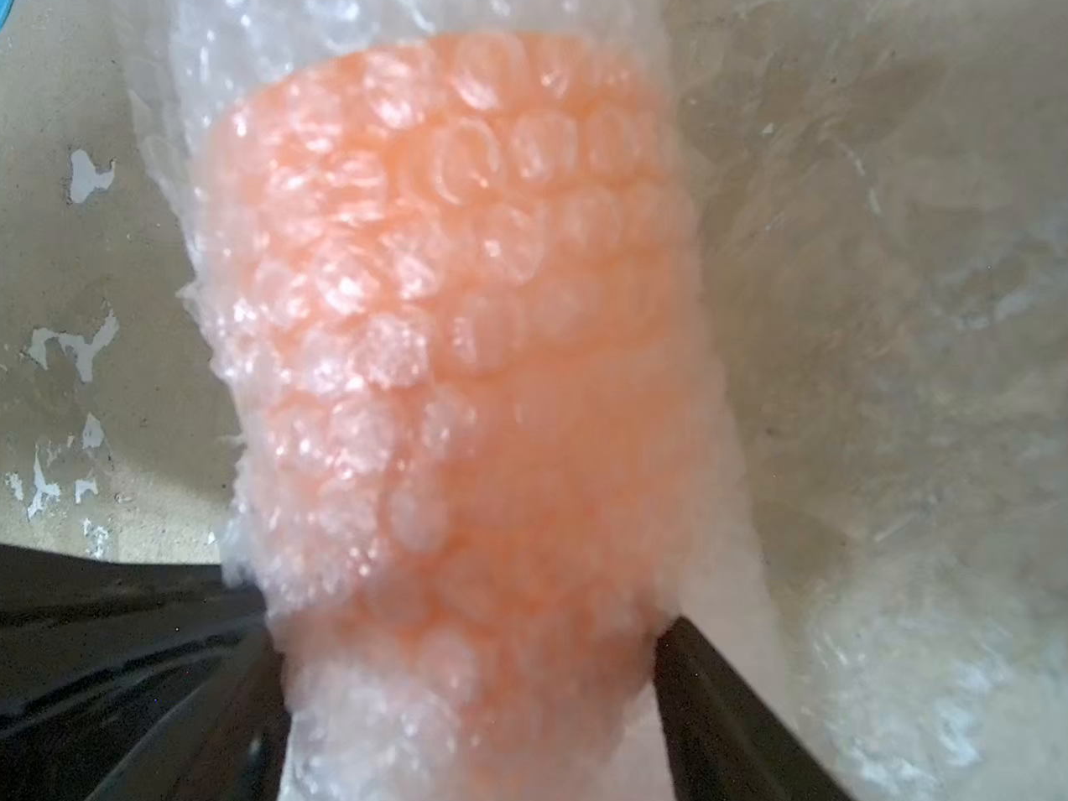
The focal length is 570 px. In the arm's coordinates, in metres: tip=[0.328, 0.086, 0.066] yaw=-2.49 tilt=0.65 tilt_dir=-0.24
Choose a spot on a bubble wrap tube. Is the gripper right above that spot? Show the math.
Bubble wrap tube: at (388, 0)
Going straight down, the gripper lands at: (569, 546)
Error right in the picture ≈ 0.000 m
Error up in the picture ≈ 0.088 m
Picture right, in the arm's axes = (cos(yaw), sin(yaw)) = (cos(-2.49), sin(-2.49)) = (-0.795, -0.606)
Picture up, in the arm's axes = (-sin(yaw), cos(yaw)) = (0.606, -0.795)
Move = error right × picture right + error up × picture up = 0.000 × (-0.795, -0.606) + 0.088 × (0.606, -0.795) = (0.053, -0.070) m
Target = tip + move = (0.328, 0.086) + (0.053, -0.070) = (0.381, 0.016) m
Distance to move = √(0.053² + (-0.070)²) = 0.088 m
Lined up (within 0.02 m)? 0.088 ≥ 0.02, so no
